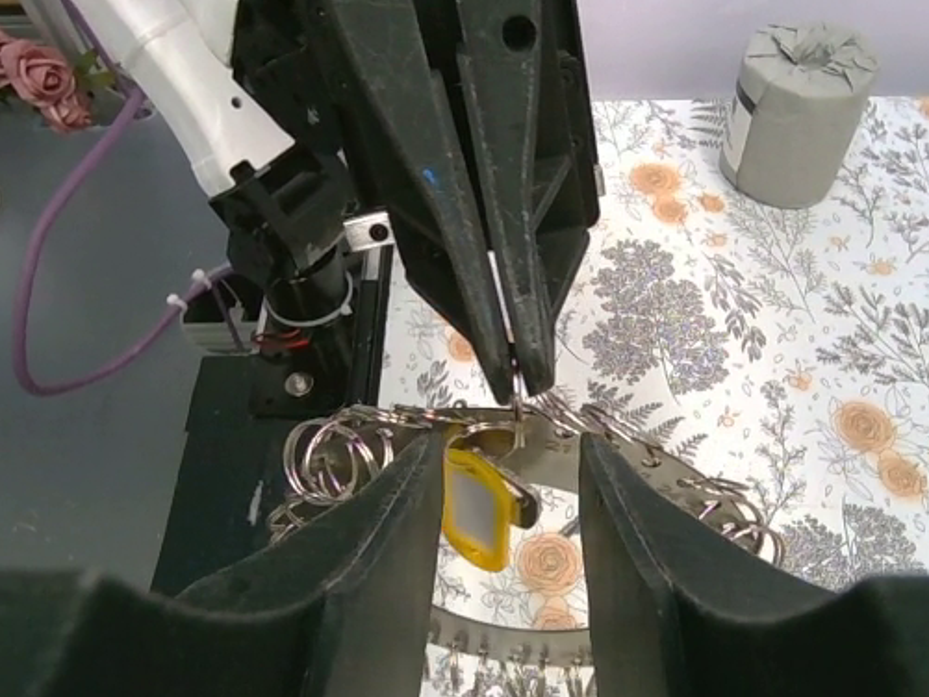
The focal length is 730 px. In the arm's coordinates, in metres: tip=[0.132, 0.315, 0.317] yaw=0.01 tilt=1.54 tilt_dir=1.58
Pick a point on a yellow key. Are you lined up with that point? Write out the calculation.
Yellow key: pixel (481, 505)
Where the gripper would land if lowered vertically: (510, 493)
Offset right in the picture ~ -0.007 m
Offset up in the picture ~ -0.001 m
Picture right, in the arm's axes = (cos(yaw), sin(yaw)) = (cos(0.01), sin(0.01)) = (1.000, 0.010)
Picture up, in the arm's axes = (-sin(yaw), cos(yaw)) = (-0.010, 1.000)
Move = offset right * picture right + offset up * picture up = -0.007 * (1.000, 0.010) + (-0.001) * (-0.010, 1.000) = (-0.007, -0.001) m
New position = tip + move = (0.132, 0.315) + (-0.007, -0.001) = (0.125, 0.314) m
Length of the move = sqrt((-0.007)**2 + (-0.001)**2) = 0.007 m
Lined up (within 0.02 m)? 0.007 < 0.02, so yes
